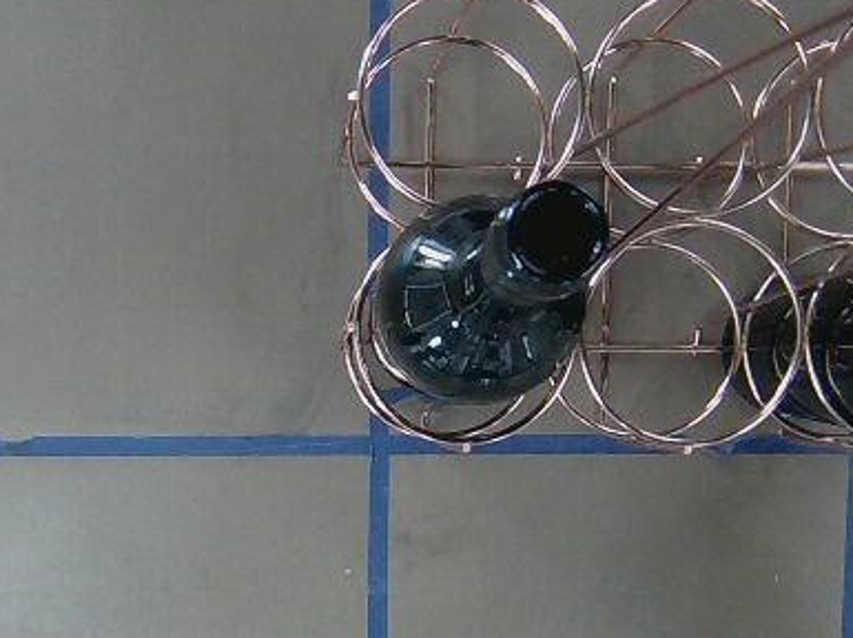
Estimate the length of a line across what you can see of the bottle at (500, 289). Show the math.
Real span ≈ 6.7 cm
Edges: (390, 252), (581, 317)
Apparent span = √((581 − 390)² + (317 − 252)²) = 202 px
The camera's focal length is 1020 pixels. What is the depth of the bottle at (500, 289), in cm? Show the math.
Depth = focal length × real span / apparent span = 1020 × 6.7 / 202 = 33.8 cm
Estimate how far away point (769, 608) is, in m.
0.512
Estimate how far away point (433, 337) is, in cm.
33.7
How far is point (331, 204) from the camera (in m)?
0.501
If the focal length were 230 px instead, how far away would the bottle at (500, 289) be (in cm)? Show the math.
Depth = focal length × real span / apparent span = 230 × 6.7 / 202 = 7.6 cm
